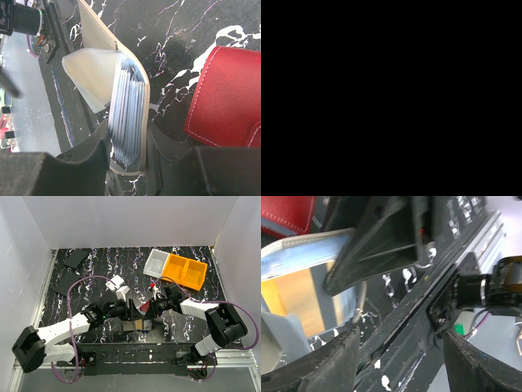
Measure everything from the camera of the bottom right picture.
**Is the gripper currently to the right of the orange-brown card at x=298, y=298, so that it must move left?**
Yep.

**What distance is the orange-brown card at x=298, y=298 from the camera at? Use a full sentence.**
From the viewpoint of this photo, the orange-brown card at x=298, y=298 is 18.9 centimetres away.

